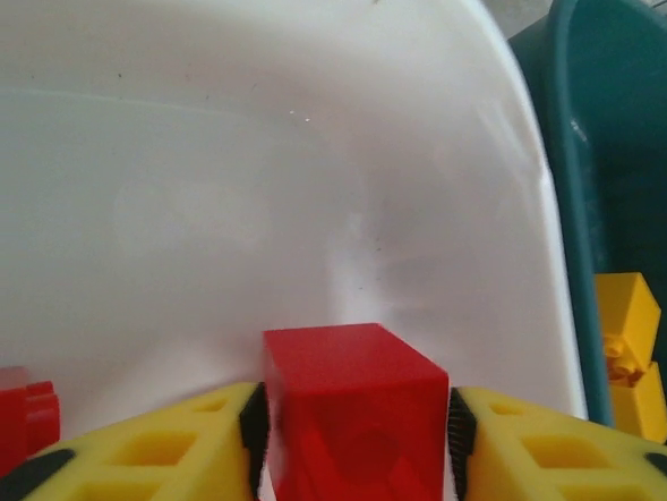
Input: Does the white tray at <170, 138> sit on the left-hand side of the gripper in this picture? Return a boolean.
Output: True
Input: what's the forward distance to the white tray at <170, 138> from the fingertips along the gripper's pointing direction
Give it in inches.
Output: 1.8 in
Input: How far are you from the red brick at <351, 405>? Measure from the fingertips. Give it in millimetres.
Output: 11 mm
